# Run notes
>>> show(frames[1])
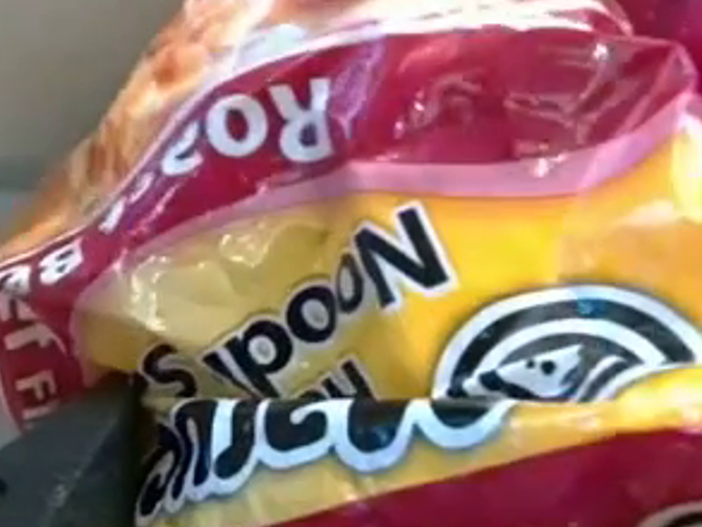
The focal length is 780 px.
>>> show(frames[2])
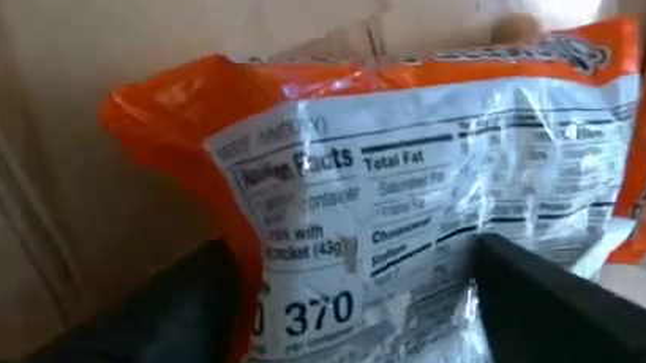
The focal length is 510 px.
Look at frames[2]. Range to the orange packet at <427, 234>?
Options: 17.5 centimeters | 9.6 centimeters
9.6 centimeters
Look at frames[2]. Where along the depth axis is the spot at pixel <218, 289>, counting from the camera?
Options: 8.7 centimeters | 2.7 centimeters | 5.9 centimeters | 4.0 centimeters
8.7 centimeters
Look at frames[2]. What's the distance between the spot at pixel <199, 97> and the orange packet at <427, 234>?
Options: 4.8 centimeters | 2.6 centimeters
4.8 centimeters
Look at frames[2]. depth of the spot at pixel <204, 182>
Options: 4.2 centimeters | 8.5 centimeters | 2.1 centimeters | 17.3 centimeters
8.5 centimeters
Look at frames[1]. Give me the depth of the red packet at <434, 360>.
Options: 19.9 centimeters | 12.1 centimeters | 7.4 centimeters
7.4 centimeters
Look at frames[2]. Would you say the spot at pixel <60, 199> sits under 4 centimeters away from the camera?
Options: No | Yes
No
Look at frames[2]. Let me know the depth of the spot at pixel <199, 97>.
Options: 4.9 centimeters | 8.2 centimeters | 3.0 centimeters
8.2 centimeters
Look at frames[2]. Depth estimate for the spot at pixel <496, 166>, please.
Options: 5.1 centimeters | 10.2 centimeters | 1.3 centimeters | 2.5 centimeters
10.2 centimeters
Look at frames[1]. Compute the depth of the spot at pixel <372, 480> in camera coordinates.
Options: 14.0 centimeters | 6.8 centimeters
6.8 centimeters
